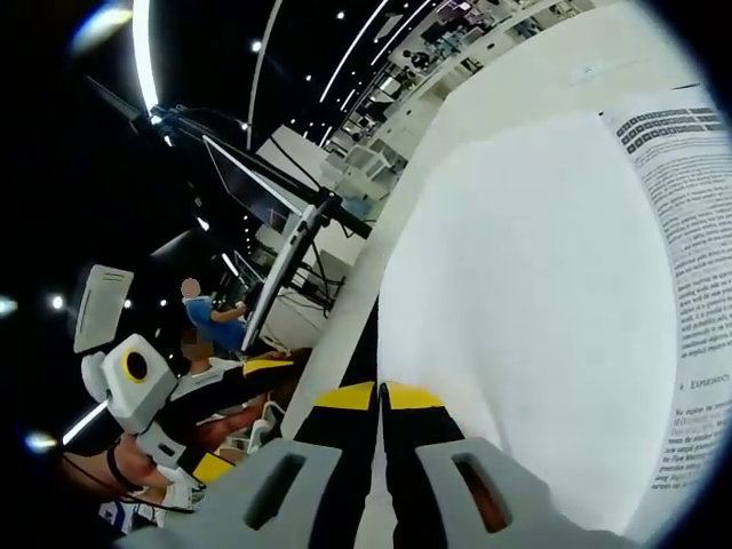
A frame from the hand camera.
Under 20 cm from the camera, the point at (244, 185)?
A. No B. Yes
A. No
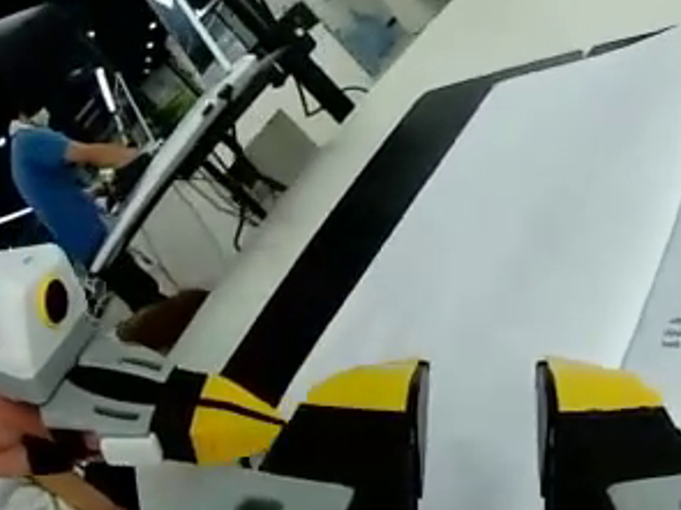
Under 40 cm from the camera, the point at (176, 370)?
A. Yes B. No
A. Yes
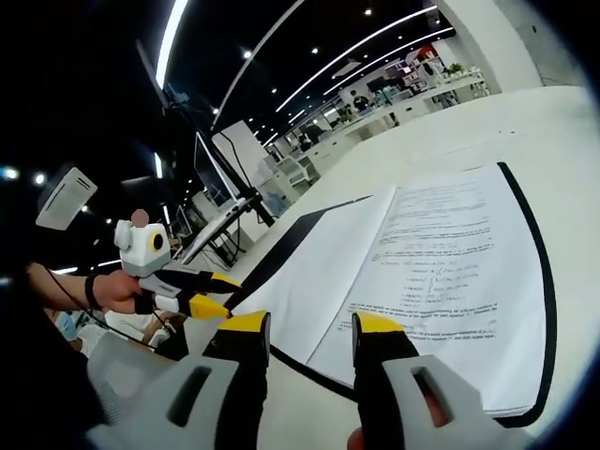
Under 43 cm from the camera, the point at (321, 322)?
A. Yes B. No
A. Yes
